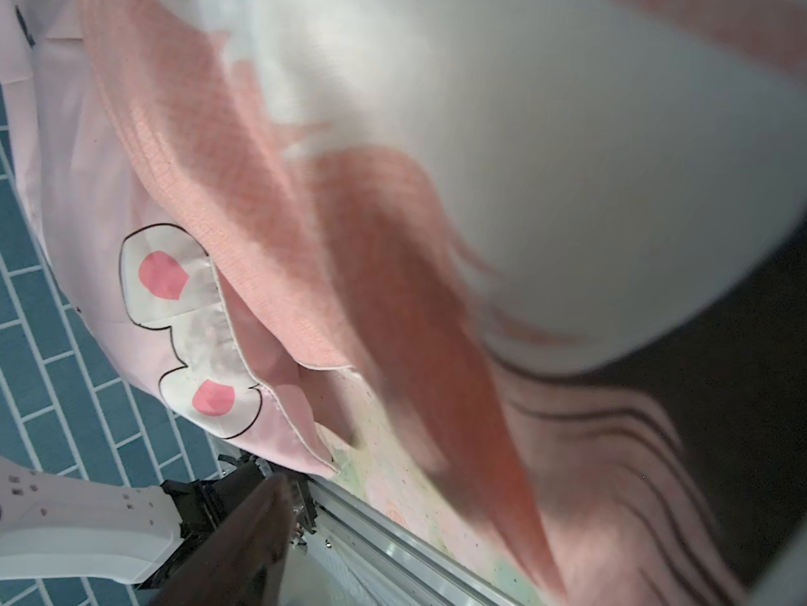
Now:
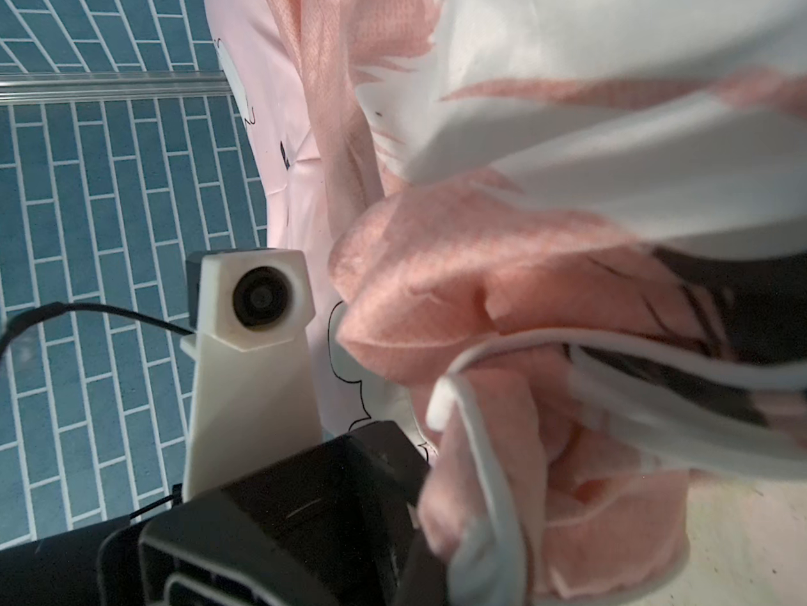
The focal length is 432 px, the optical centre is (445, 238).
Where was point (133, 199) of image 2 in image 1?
out of view
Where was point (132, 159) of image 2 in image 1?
out of view
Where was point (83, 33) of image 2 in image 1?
out of view
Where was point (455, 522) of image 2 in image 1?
moved
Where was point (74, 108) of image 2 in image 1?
out of view
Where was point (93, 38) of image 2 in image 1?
out of view
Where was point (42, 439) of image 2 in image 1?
out of view
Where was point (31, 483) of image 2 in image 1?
out of view
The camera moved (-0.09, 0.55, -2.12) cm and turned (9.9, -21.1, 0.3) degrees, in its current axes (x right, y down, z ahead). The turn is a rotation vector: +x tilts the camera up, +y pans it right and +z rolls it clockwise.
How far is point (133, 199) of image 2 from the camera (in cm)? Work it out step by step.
In image 1: out of view, so can't triangulate
Depth: about 75.9 cm
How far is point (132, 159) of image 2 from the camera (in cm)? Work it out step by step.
In image 1: out of view, so can't triangulate
Depth: about 77.1 cm
